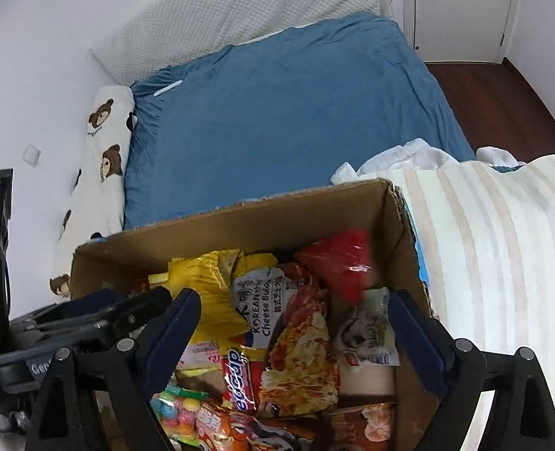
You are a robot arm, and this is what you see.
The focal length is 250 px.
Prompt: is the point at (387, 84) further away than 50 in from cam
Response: No.

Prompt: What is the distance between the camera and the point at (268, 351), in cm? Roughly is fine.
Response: About 19 cm.

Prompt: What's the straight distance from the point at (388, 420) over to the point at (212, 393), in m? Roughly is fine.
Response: About 0.18 m.

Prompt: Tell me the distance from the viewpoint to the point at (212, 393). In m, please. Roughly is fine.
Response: About 0.23 m.

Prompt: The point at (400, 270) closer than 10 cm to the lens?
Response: No.

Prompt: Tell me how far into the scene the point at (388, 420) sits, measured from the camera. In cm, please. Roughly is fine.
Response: About 15 cm.

